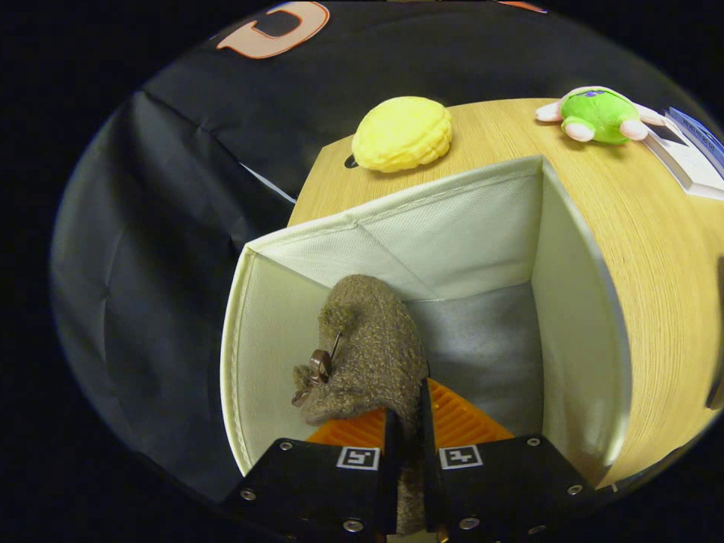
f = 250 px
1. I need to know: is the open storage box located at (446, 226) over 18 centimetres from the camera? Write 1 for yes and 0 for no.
0
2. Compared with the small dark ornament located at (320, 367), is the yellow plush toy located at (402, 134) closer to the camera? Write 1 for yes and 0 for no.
0
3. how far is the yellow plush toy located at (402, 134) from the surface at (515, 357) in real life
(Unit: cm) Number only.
32.7
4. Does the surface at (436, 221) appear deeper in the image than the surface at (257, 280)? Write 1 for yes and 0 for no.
0
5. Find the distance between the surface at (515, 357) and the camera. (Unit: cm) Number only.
17.2
